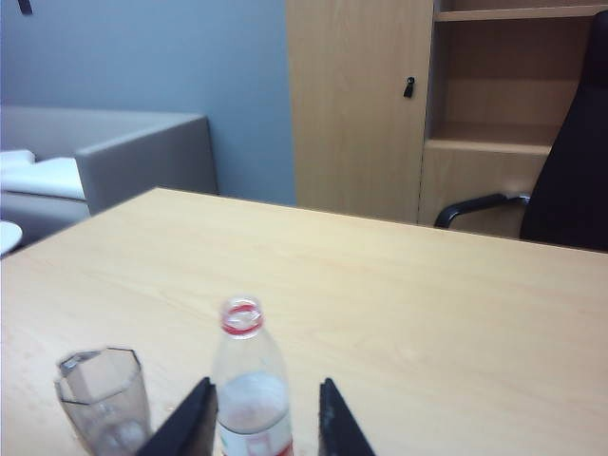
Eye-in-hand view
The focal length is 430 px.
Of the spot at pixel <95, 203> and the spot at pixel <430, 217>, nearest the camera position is the spot at pixel <430, 217>.
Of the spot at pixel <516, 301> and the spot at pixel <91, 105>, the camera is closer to the spot at pixel <516, 301>.
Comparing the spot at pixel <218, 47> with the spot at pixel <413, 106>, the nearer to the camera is the spot at pixel <413, 106>.
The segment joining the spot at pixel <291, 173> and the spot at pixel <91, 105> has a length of 1.38 m.
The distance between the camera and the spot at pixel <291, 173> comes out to 2.25 m.
